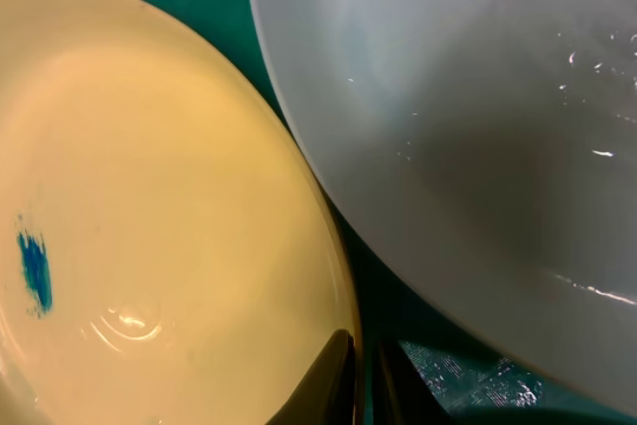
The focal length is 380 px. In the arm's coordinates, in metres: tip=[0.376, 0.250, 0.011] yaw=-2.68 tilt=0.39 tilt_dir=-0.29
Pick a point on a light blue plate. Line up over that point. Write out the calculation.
Light blue plate: pixel (519, 154)
Spot straight below the gripper: (370, 334)
Error right in the image ≈ 0.034 m
Error up in the image ≈ 0.048 m
Image right, in the arm's axes = (cos(yaw), sin(yaw)) = (cos(-2.68), sin(-2.68)) = (-0.895, -0.445)
Image up, in the arm's axes = (-sin(yaw), cos(yaw)) = (0.445, -0.895)
Move = error right * image right + error up * image up = 0.034 * (-0.895, -0.445) + 0.048 * (0.445, -0.895) = (-0.009, -0.058) m
Goal = tip + move = (0.376, 0.250) + (-0.009, -0.058) = (0.367, 0.192) m
Distance to move = sqrt((-0.009)^2 + (-0.058)^2) = 0.059 m
Lined up already (within 0.02 m)? 0.059 >= 0.02, so no
